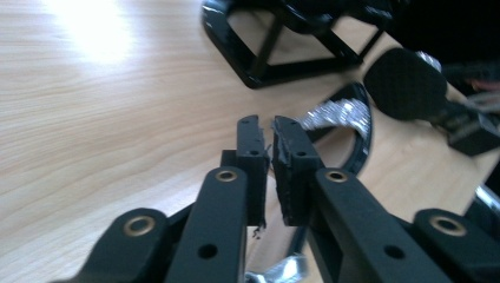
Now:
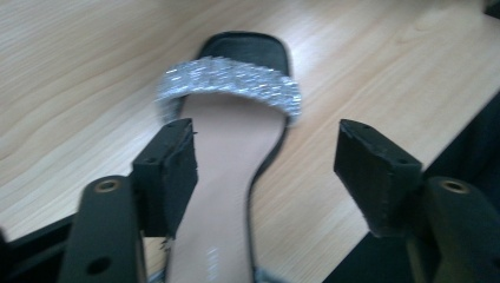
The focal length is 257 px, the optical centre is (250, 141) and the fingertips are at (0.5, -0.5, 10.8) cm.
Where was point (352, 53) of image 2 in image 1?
[375, 153]
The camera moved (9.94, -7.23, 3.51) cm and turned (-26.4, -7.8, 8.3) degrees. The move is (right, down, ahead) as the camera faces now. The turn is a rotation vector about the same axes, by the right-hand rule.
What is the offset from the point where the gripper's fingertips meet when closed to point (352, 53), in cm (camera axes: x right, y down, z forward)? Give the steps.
In image 1: (375, 153)
Lens distortion: small
Corrected for the turn = (375, 153) rotated by (26.4, 7.8, -8.3) degrees = (431, -3)
Parallax in x = 431 − 352 = 79 px
Pixels from centre = 431 − 250 = 181 px
Depth = (focal length × move right − pixels from centre × move ahead) ÷ parallax = (257 × 9.94 − 181 × 3.51) ÷ 79 = (2554.58 − 635.31) ÷ 79 = 1919.27 ÷ 79 = 24.3 cm
Right of the camera = (x − centre x) × depth ÷ focal length = (352 − 250) × 24.3 ÷ 257 = 9.6 cm
Down from the camera = (y − centre y) × depth ÷ focal length = (53 − 141) × 24.3 ÷ 257 = -8.3 cm
From the fingertips = (right, down, depth) − fingertips = (9.6, -8.3, 24.3) − (0.5, -0.5, 10.8) = (9.1, -7.8, 13.5) cm
If I closed now, would that point be between the fingertips? no
